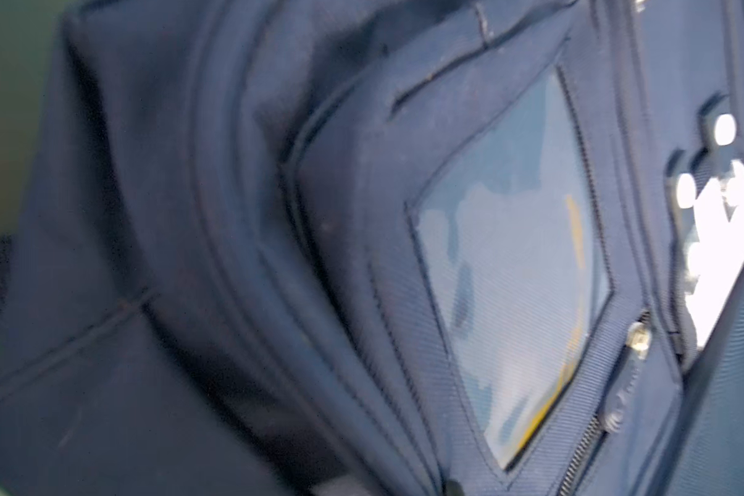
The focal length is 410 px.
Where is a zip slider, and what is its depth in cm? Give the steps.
Position in the image: (616, 403)
Endpoints: (607, 432), (647, 312)
Span in pixels = sqrt((647 - 607)^2 + (432 - 312)^2) = 126 px
True span: about 4.6 cm
Distance = focal length * true span / span in pixels = 410 * 4.6 / 126 = 15.0 cm
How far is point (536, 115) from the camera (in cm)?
11.9
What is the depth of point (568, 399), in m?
0.137
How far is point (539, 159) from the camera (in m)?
0.121
